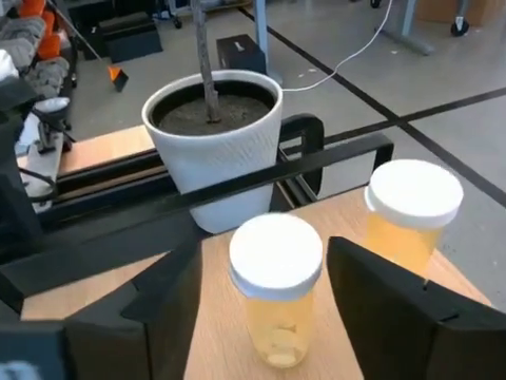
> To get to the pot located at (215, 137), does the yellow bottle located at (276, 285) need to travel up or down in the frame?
up
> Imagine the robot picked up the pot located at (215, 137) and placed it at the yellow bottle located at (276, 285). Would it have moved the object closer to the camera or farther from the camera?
closer
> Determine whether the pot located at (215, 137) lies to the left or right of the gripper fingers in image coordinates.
left
